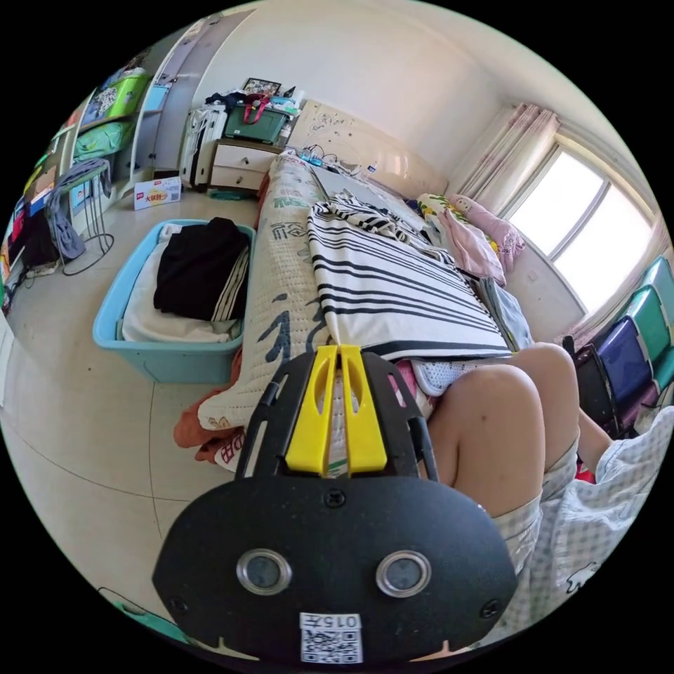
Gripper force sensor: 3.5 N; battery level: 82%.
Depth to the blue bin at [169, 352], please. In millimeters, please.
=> 291
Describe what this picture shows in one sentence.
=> A fisheye view of a bedroom shows a black gripper with yellow fingers in front of a bed with a striped garment laid out on it, a light blue tub of clothes beside it, and a seated person's bare knees.
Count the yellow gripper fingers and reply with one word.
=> Two
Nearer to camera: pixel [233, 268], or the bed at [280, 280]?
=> bed at [280, 280]
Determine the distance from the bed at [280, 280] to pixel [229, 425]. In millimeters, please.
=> 172
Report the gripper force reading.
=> The gripper force reading is 3.5 N.
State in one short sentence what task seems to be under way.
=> Someone seems to be folding clothes on a bed using a hand-held gripper.
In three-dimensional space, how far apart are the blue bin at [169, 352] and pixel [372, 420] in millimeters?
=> 400
